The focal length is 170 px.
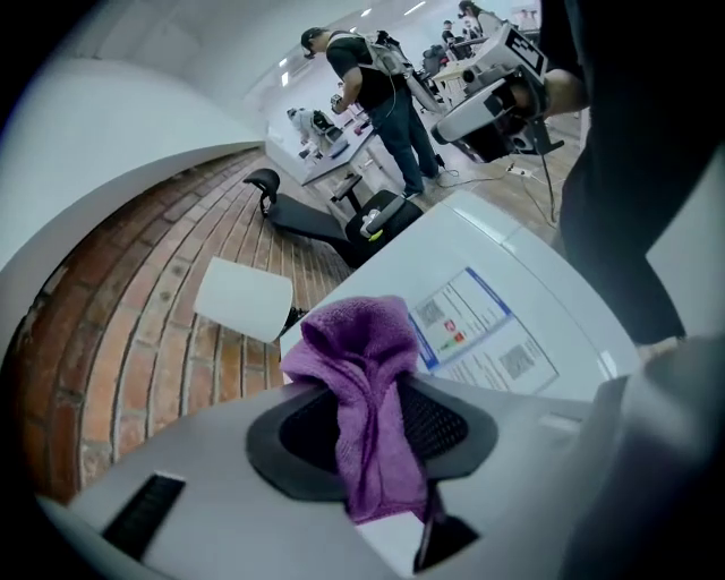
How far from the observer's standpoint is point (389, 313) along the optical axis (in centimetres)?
10.0

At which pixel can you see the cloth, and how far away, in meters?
(366,407), 0.087 meters

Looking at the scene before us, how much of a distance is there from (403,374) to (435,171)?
2.103 metres

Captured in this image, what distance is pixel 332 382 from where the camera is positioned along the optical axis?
8.5cm

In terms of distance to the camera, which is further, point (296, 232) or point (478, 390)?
point (296, 232)

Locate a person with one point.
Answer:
(380, 85)

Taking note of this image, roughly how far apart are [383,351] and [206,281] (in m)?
0.319

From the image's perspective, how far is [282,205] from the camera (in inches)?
32.61

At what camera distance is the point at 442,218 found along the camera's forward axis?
14.6 centimetres

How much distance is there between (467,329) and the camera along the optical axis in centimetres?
10.1

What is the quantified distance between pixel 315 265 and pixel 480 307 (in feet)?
3.007

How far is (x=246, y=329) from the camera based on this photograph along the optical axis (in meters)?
0.298

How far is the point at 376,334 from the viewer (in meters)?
0.098

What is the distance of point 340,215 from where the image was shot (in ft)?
6.703

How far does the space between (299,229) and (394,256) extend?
2.278 feet

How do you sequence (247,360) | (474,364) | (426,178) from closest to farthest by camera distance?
(474,364), (247,360), (426,178)

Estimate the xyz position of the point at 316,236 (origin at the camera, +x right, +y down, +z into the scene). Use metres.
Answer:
(-0.239, -0.262, 0.809)

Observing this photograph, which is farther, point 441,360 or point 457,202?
point 457,202

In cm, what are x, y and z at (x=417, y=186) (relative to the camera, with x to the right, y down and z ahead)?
(53.0, -104.3, 154.7)
